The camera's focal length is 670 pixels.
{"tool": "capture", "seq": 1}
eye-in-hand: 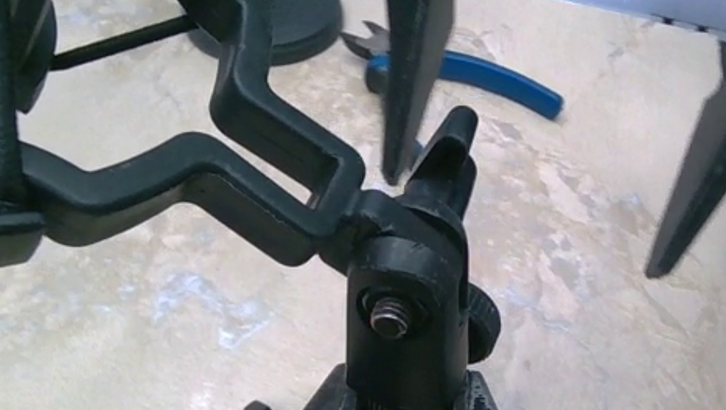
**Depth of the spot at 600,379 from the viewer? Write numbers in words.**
Thirty-one centimetres.

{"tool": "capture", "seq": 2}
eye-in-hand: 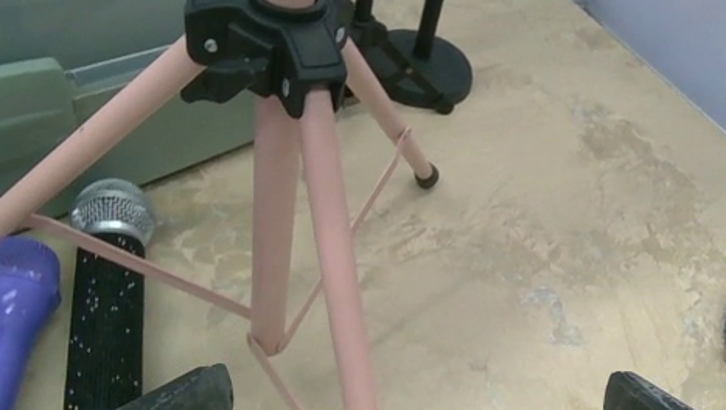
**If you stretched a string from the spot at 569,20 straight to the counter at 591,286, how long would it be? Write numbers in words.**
Forty-one centimetres.

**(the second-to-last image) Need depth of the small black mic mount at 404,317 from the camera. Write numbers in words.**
Ten centimetres.

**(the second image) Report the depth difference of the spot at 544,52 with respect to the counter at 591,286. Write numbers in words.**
Twenty-three centimetres.

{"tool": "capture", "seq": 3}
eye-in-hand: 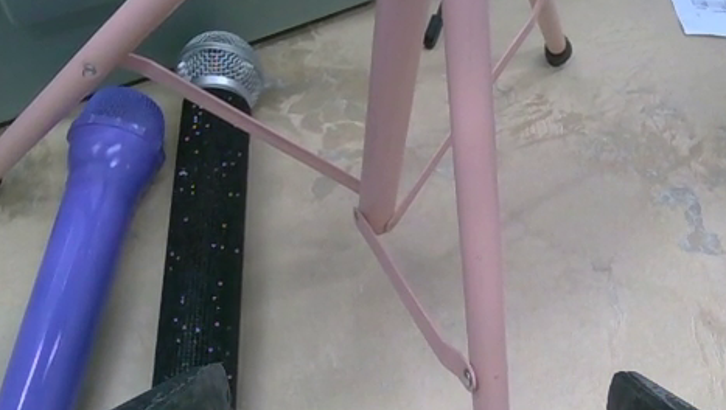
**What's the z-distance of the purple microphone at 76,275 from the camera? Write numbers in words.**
Thirty-four centimetres.

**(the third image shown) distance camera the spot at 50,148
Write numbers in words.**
Forty-three centimetres.

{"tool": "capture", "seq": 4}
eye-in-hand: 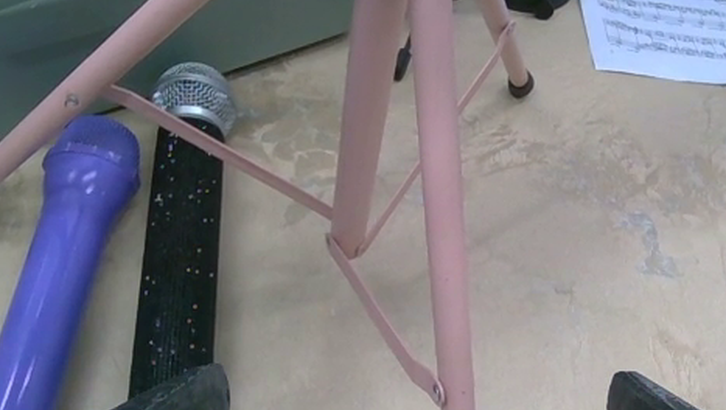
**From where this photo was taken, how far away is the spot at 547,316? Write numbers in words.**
Forty-one centimetres.

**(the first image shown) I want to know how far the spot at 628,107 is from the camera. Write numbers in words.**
Forty-five centimetres.

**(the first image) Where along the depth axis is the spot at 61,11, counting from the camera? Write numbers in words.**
Fifty centimetres.

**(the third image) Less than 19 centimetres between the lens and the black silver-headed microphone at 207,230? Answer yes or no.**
No.

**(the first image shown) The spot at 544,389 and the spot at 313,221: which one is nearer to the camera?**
The spot at 313,221.

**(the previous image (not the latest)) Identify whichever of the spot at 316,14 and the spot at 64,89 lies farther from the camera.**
The spot at 316,14.

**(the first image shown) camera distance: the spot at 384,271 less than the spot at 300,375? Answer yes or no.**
Yes.

